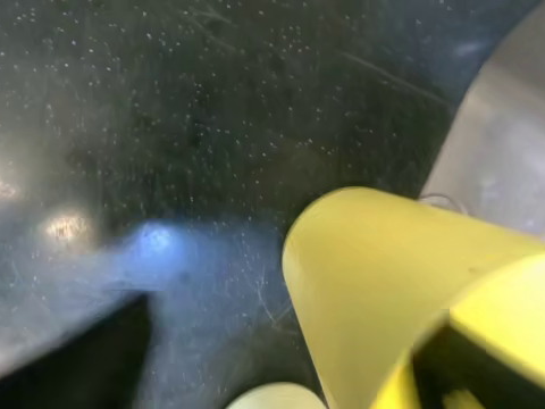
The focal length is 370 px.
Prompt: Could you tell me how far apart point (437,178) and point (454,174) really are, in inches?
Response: 0.4 inches.

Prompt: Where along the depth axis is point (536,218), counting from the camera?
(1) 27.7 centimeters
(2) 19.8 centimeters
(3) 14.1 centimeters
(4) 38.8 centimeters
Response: 2

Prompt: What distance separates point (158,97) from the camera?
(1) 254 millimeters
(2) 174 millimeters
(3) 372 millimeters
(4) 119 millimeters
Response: 4

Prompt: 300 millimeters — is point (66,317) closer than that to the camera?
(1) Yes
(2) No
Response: 1

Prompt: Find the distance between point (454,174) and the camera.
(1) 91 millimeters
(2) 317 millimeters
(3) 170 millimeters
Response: 3

